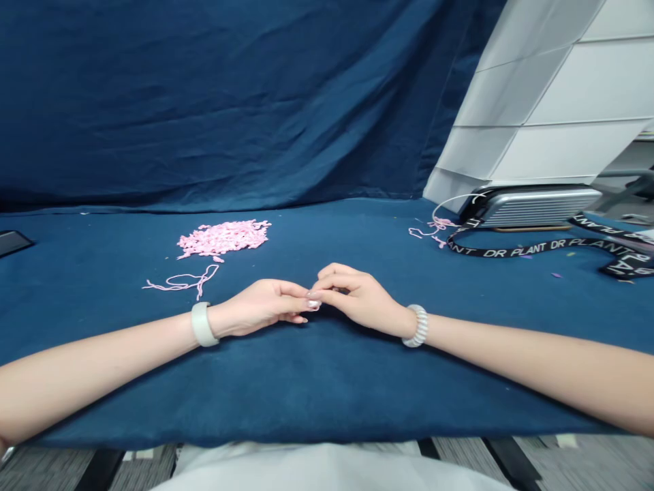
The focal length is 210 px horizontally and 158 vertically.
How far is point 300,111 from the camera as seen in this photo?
51.5cm

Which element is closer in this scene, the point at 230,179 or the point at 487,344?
the point at 487,344

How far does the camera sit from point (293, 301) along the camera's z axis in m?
0.239

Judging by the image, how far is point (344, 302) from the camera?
0.248 m

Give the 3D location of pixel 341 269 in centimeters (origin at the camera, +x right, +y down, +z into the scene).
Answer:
(1.6, 4.1, 27.8)

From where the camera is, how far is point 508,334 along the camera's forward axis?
24.5 cm

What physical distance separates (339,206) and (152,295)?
0.573 meters

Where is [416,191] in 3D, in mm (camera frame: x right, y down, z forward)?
(273, -223, 738)

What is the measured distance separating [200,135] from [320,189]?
36.8 cm

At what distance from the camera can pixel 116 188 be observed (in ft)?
1.822

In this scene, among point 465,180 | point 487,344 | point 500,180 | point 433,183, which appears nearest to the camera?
point 487,344

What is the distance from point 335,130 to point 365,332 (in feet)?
1.930

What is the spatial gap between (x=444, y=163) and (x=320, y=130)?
1.186 feet

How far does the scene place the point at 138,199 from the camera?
595mm

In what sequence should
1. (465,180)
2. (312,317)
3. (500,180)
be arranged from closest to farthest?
(312,317) → (500,180) → (465,180)

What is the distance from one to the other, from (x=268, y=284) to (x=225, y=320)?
7.1cm

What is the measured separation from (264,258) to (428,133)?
23.66 inches

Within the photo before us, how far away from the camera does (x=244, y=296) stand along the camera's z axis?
237mm

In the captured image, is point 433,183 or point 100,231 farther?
point 433,183

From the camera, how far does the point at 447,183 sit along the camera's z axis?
67.3 cm

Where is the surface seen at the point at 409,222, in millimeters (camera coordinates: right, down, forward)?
(204, -76, 594)

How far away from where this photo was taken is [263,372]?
0.710 feet

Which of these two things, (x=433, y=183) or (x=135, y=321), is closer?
(x=135, y=321)
